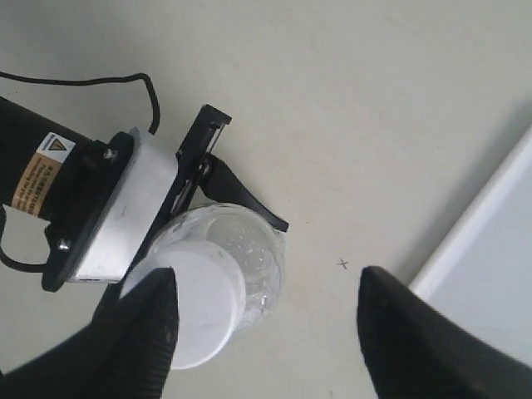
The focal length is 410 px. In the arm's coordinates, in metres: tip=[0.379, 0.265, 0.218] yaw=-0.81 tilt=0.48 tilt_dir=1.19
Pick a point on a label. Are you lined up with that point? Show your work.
Label: pixel (46, 161)
Spot straight below the gripper: (318, 247)
Error right in the image ≈ -0.133 m
Error up in the image ≈ 0.052 m
Image right, in the arm's axes = (cos(yaw), sin(yaw)) = (cos(-0.81), sin(-0.81)) = (0.689, -0.724)
Image up, in the arm's axes = (-sin(yaw), cos(yaw)) = (0.724, 0.689)
Move = error right × image right + error up × image up = -0.133 × (0.689, -0.724) + 0.052 × (0.724, 0.689) = (-0.054, 0.132) m
Target = tip + move = (0.379, 0.265) + (-0.054, 0.132) = (0.325, 0.397) m
Length of the move = √((-0.054)² + 0.132²) = 0.143 m
Lined up (within 0.02 m)? 0.143 ≥ 0.02, so no
